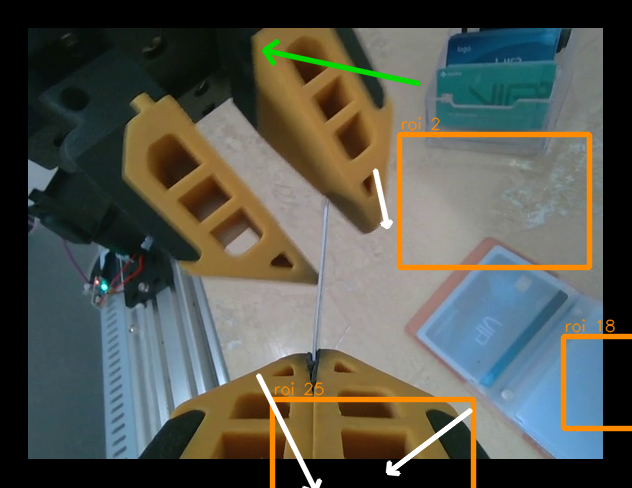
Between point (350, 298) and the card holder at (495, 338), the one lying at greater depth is point (350, 298).
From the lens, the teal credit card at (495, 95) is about 0.310 metres away.
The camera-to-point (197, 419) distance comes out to 0.060 metres.
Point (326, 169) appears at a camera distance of 0.106 metres.
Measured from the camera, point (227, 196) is 0.094 metres away.
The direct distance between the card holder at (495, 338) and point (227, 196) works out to 0.233 metres.
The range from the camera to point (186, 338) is 0.387 metres.
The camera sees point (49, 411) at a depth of 0.425 metres.
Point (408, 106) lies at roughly 0.397 metres from the camera.
